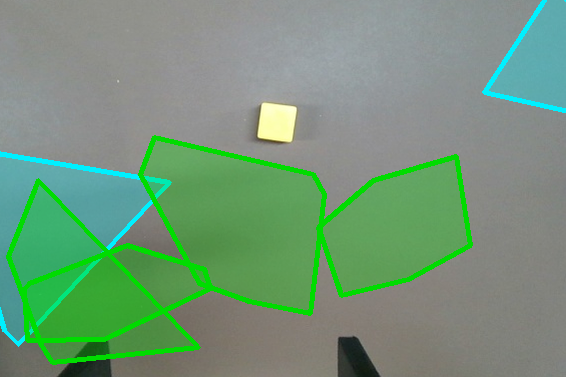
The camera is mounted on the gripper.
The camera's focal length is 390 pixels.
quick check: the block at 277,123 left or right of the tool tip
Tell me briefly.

That's right.

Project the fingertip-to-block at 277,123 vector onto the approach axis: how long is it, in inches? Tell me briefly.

Estimated 16.4 in.

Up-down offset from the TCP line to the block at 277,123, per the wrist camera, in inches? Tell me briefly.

You need 5.0 in up.

